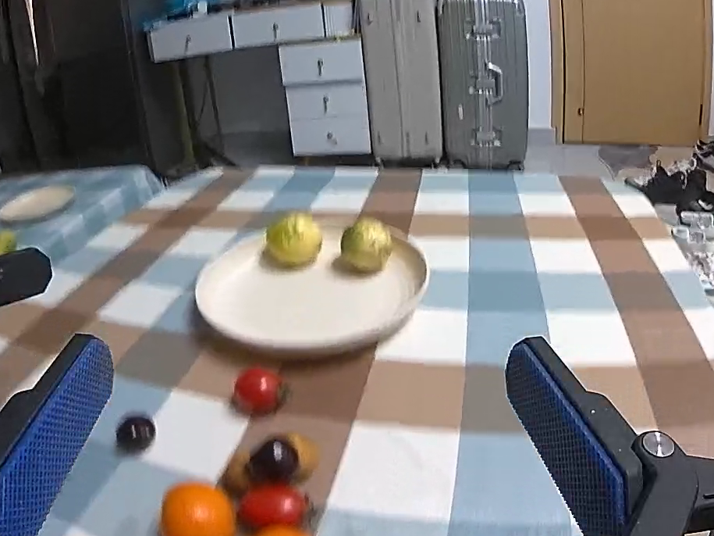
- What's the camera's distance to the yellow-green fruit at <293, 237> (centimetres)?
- The camera is 43.7 centimetres from the yellow-green fruit at <293, 237>.
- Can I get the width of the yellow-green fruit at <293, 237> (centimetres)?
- 5.2 centimetres or so.
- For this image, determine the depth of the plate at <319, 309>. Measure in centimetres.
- It's 38.9 centimetres away.
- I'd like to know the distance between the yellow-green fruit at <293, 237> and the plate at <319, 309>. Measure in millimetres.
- Around 77 millimetres, point to point.
